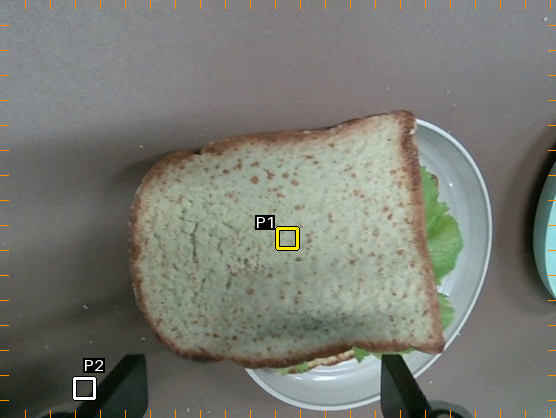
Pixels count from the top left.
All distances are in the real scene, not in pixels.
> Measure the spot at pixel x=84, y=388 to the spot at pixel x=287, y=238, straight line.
approx. 6.0 inches
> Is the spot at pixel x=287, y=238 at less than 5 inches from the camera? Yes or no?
no
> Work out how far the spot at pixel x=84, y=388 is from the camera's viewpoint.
approx. 9.1 inches
